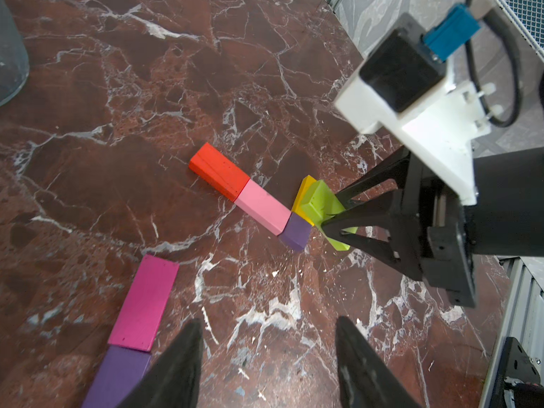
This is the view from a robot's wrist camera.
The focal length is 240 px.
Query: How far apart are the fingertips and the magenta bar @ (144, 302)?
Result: 0.130 m
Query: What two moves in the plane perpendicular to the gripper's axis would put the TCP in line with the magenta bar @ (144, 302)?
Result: 0.095 m to the left, 0.061 m down
